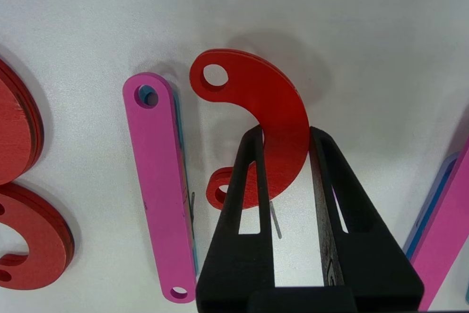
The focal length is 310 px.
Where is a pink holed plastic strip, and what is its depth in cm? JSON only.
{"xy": [151, 119], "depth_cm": 12.7}
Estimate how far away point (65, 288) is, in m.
0.188
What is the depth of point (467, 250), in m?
0.164
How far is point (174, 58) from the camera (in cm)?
12.7
